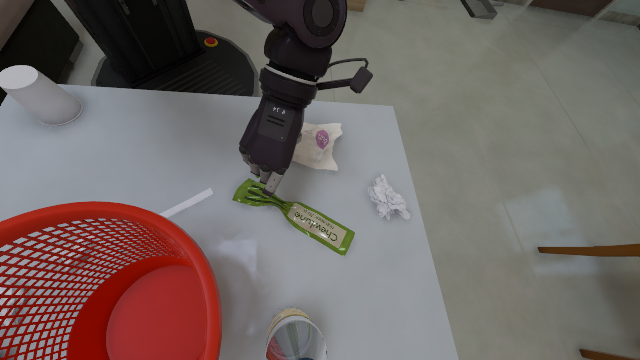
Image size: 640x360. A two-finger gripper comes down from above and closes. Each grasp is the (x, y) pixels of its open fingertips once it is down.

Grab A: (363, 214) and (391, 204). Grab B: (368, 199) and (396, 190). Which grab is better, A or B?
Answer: B

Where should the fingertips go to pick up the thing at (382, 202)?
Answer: [[370, 205], [399, 192]]

